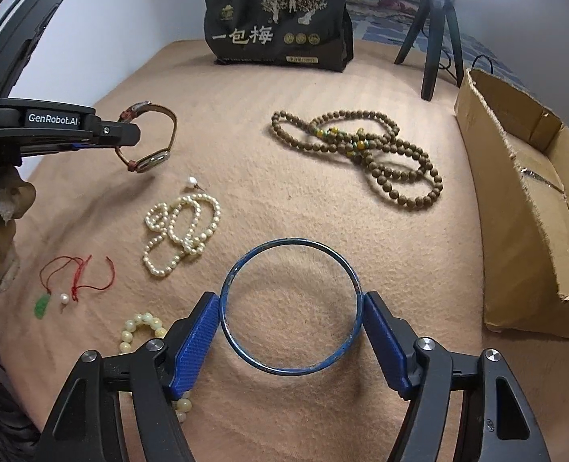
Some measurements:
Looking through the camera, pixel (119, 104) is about 316 mm away.
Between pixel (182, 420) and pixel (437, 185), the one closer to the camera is pixel (182, 420).
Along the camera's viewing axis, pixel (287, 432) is 92 mm out.
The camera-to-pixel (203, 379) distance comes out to 110 mm.
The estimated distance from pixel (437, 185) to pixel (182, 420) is 223 mm.
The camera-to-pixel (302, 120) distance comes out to 208 mm.
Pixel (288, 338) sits 119 mm from the camera.
